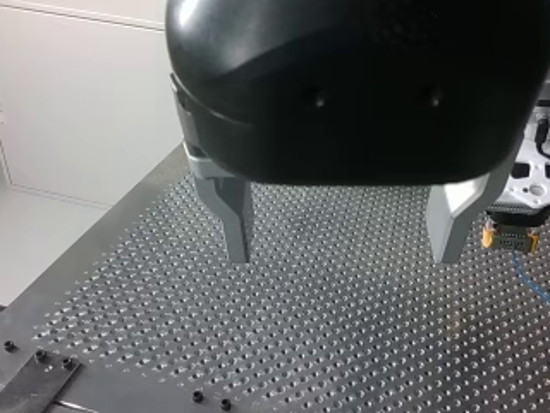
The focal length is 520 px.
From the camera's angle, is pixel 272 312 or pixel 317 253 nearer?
pixel 272 312

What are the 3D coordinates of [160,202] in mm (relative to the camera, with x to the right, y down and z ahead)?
(-177, -6, 825)

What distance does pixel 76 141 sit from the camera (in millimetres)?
1818

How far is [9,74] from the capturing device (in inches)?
68.99

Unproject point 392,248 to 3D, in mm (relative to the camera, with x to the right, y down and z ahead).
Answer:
(174, 62, 761)

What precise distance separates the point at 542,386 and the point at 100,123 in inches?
60.97

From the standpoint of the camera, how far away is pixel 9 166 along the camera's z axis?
195.3 centimetres

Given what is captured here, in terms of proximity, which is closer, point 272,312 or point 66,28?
point 272,312

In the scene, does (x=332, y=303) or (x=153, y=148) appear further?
(x=153, y=148)

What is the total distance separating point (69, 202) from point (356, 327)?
1610mm

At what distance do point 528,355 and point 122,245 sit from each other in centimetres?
53.7

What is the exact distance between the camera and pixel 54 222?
6.163ft

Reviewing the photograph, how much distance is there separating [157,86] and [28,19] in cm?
42.3

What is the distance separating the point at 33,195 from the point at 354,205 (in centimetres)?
154.4

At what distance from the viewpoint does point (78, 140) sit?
181.3 centimetres

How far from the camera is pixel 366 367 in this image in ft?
1.869

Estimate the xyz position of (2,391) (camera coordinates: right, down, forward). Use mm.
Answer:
(-261, 178, 514)

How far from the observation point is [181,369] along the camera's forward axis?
0.555 metres

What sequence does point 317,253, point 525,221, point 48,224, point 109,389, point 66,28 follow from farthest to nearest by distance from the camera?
1. point 48,224
2. point 66,28
3. point 317,253
4. point 525,221
5. point 109,389

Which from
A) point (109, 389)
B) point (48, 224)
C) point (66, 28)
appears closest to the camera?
point (109, 389)

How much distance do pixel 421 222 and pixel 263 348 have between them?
1.220 ft

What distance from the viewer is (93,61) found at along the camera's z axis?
64.87 inches

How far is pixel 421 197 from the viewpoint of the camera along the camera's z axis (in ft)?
2.930
